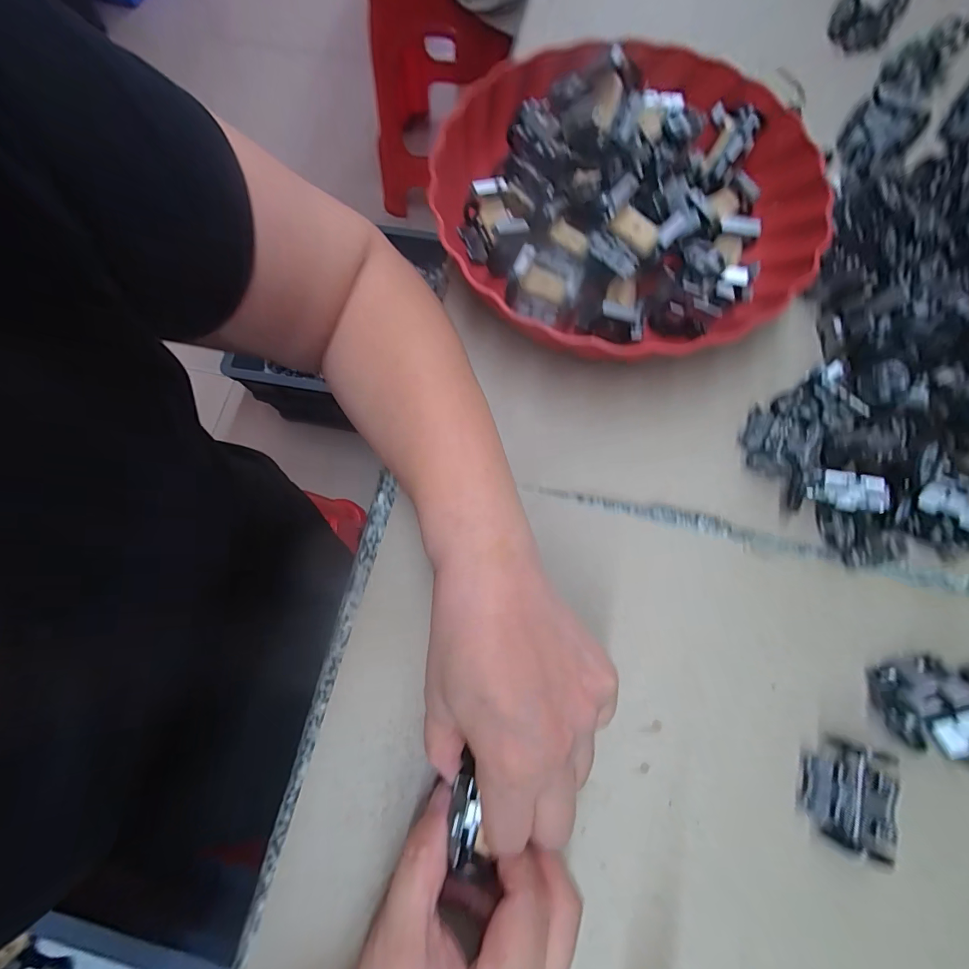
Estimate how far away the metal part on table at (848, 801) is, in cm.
21.4
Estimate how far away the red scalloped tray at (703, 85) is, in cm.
29.0
